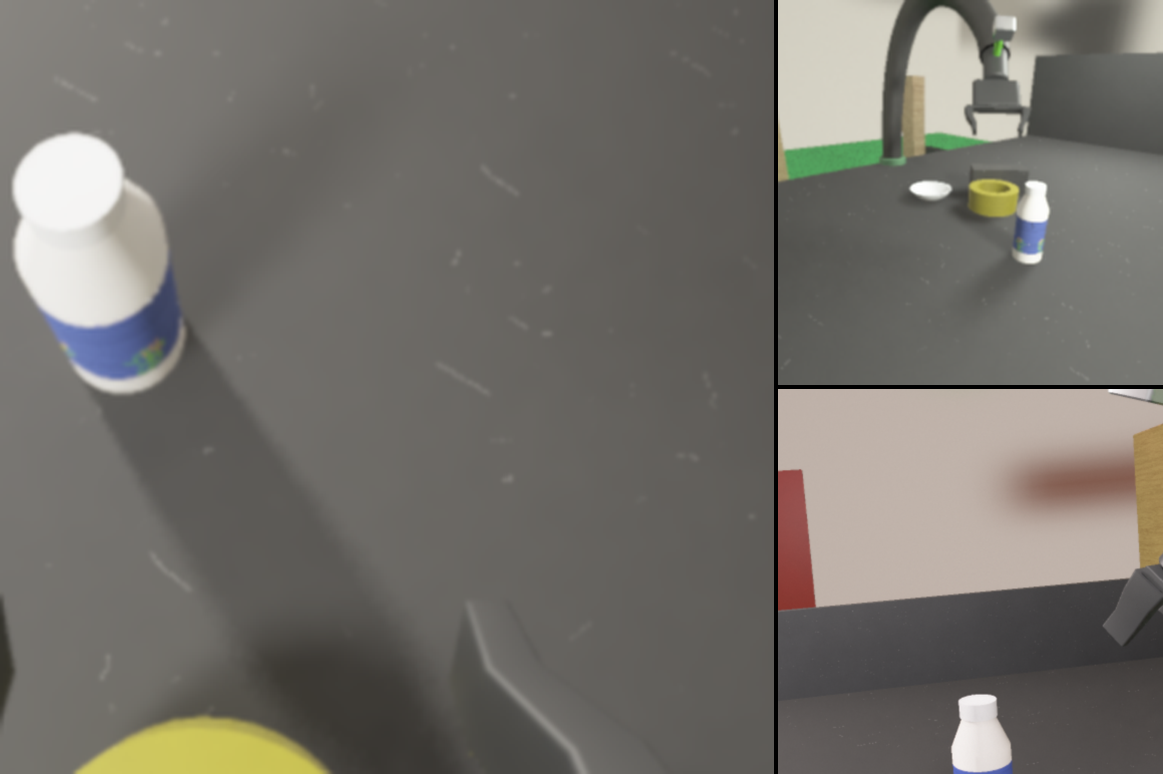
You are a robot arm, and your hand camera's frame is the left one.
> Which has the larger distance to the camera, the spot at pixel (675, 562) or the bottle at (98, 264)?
spot at pixel (675, 562)
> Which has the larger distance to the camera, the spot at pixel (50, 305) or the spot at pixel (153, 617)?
spot at pixel (153, 617)
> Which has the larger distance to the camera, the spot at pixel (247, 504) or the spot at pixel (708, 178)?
spot at pixel (708, 178)
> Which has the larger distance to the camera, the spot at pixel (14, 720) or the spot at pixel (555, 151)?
spot at pixel (555, 151)
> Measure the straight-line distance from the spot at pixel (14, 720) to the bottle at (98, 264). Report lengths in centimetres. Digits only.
17.6
